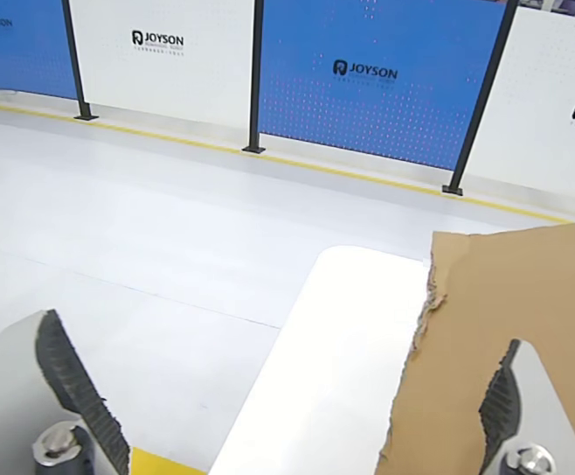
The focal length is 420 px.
Find out if the surface at (104, 279) is farther than 4 m from the camera no
Relative to the camera, is the surface at (211, 15) farther off than the surface at (8, 158)? yes
How far do you reckon the surface at (211, 15) is from the surface at (142, 123)? Roughly is fine. Answer in a sentence. The vector from the surface at (211, 15) to the surface at (142, 123) has a length of 1.0 m.
i need the depth for the surface at (470, 20)
Roughly is fine. Tell me briefly. The scene depth at the surface at (470, 20) is 2.6 m.
What's the range from the camera to the surface at (142, 123)? Roughly is fine. Tell me briefly. The surface at (142, 123) is at a depth of 3.5 m.
